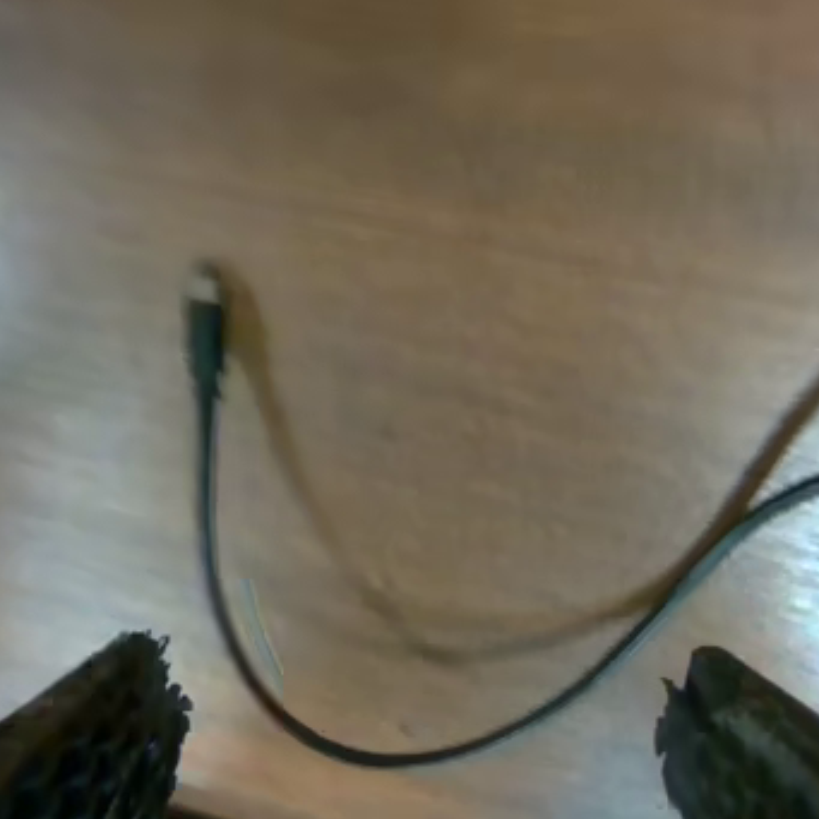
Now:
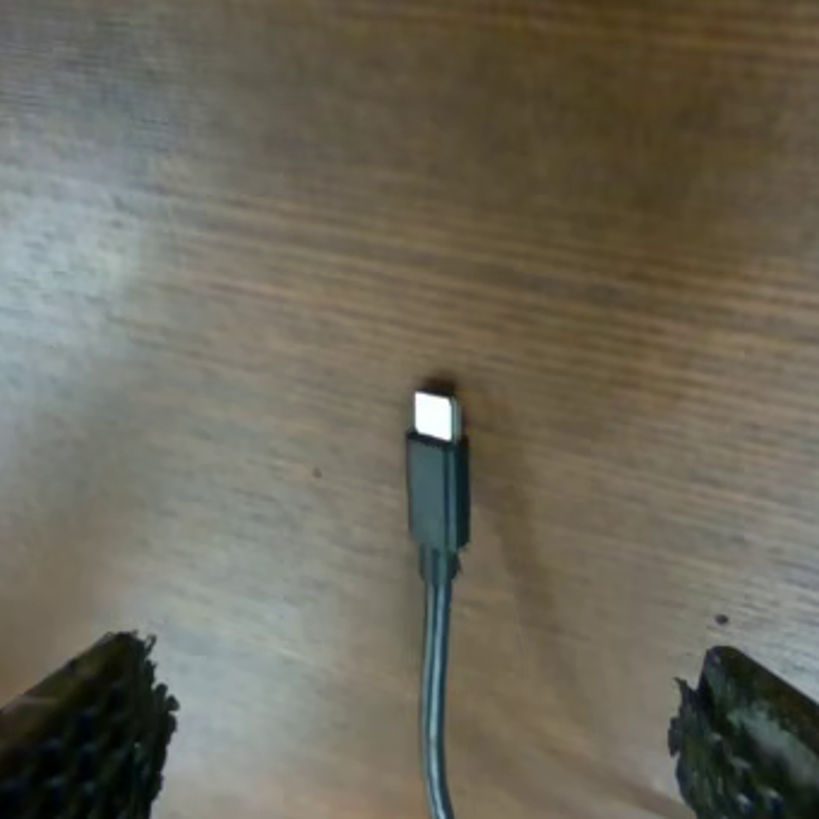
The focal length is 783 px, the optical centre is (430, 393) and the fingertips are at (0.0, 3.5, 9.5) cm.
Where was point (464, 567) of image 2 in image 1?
[223, 395]
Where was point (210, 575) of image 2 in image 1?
[56, 442]
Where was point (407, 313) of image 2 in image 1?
[189, 220]
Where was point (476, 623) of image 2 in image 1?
[237, 452]
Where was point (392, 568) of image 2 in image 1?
[182, 416]
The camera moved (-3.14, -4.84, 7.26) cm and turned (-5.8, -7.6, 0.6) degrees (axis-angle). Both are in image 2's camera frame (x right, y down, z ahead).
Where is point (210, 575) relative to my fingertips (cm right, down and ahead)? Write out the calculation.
In image 1: (56, 442)
Lens distortion: small
Corrected for the turn = (56, 442) rotated by (5.8, 7.6, -0.6) degrees = (177, 365)
Disparity in y = 365 − 575 = -210 px
Pixels from centre = 365 − 393 = -28 px
Depth = (focal length × move down − pixels from centre × move ahead) ÷ disparity = (783 × (-4.84) − (-28) × 7.26) ÷ (-210) = (-3789.72 − (-203.28)) ÷ (-210) = -3586.44 ÷ (-210) = 17.1 cm
Right of the camera = (x − centre x) × depth ÷ focal length = (210 − 430) × 17.1 ÷ 783 = -4.8 cm
Down from the camera = (y − centre y) × depth ÷ focal length = (575 − 393) × 17.1 ÷ 783 = 4.0 cm
From the fingertips = (right, down, depth) − fingertips = (-4.8, 4.0, 17.1) − (0.0, 3.5, 9.5) = (-4.8, 0.5, 7.6) cm
Would the fingertips close on that exact spot? no
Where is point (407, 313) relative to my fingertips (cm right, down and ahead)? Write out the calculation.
In image 1: (189, 220)
Lens distortion: small
Corrected for the turn = (189, 220) rotated by (5.8, 7.6, -0.6) degrees = (292, 144)
Disparity in y = 144 − 313 = -169 px
Pixels from centre = 144 − 393 = -249 px
Depth = (focal length × move down − pixels from centre × move ahead) ÷ disparity = (783 × (-4.84) − (-249) × 7.26) ÷ (-169) = (-3789.72 − (-1807.74)) ÷ (-169) = -1981.98 ÷ (-169) = 11.7 cm
Right of the camera = (x − centre x) × depth ÷ focal length = (407 − 430) × 11.7 ÷ 783 = -0.3 cm
Down from the camera = (y − centre y) × depth ÷ focal length = (313 − 393) × 11.7 ÷ 783 = -1.2 cm
From the fingertips = (right, down, depth) − fingertips = (-0.3, -1.2, 11.7) − (0.0, 3.5, 9.5) = (-0.3, -4.7, 2.2) cm
Would the fingertips close on that exact spot? no
